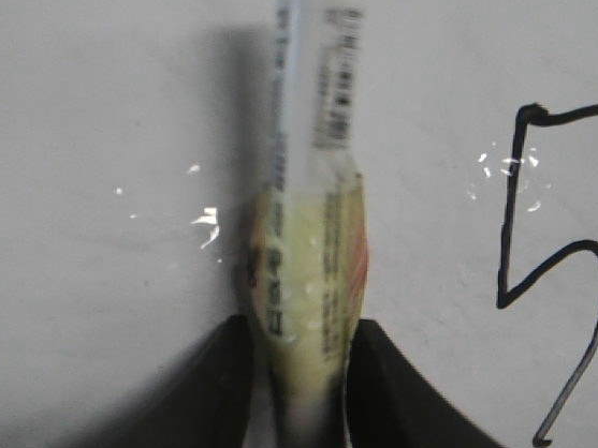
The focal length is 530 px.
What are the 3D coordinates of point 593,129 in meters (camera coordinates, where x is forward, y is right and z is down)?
(0.168, 0.093, -0.030)

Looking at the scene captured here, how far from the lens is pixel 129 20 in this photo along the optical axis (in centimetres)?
11.4

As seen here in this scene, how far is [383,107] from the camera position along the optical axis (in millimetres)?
139

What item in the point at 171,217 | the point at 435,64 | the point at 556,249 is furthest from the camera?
the point at 556,249

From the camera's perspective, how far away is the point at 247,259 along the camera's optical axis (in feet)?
0.424

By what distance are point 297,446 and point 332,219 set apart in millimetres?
50

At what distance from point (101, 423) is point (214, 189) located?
0.059 meters

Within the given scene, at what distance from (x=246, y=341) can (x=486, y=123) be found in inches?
3.78

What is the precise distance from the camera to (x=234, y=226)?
0.128 m

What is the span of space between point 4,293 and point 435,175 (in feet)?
0.359

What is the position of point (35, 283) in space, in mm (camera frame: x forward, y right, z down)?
(114, -56, 13)

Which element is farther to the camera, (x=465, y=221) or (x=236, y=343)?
(x=465, y=221)

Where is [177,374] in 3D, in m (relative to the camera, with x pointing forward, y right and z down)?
(0.127, -0.029, 0.036)

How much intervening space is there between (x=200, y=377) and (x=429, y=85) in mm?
99

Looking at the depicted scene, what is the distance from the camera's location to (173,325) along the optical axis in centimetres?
12.6

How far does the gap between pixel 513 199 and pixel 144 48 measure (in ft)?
0.368

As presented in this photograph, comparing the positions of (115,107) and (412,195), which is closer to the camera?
(115,107)

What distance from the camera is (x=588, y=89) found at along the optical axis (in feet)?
0.544

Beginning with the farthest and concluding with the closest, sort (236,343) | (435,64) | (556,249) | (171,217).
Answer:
(556,249) > (435,64) > (171,217) > (236,343)

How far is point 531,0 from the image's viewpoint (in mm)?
153

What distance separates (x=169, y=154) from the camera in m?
0.120

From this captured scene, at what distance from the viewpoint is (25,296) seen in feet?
0.371

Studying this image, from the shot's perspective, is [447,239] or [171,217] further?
[447,239]
